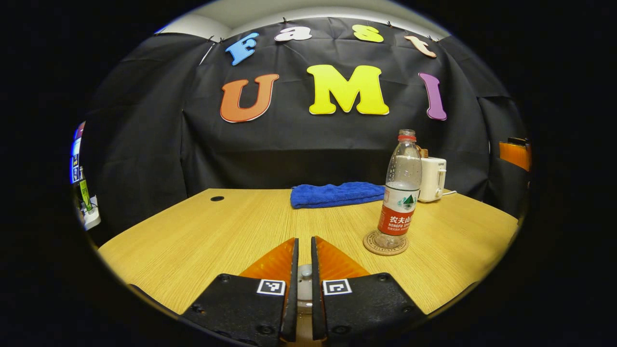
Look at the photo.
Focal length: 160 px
Question: What distance separates the wooden table at (203, 236) from the camera? A rough figure will do. Tell me briefly.
Answer: Seen from the camera, the wooden table at (203, 236) lies at a depth of 24 cm.

Question: What distance separates the spot at (214, 149) from the camera? A rough figure will do. Tell me briefly.
Answer: Seen from the camera, the spot at (214, 149) lies at a depth of 61 cm.

Question: What distance separates the round coaster at (387, 251) from the camera? A rough figure will do. Tell me briefly.
Answer: Seen from the camera, the round coaster at (387, 251) lies at a depth of 20 cm.

Question: What distance separates the spot at (316, 74) from the camera? A rough figure will do. Tell me briefly.
Answer: Seen from the camera, the spot at (316, 74) lies at a depth of 54 cm.

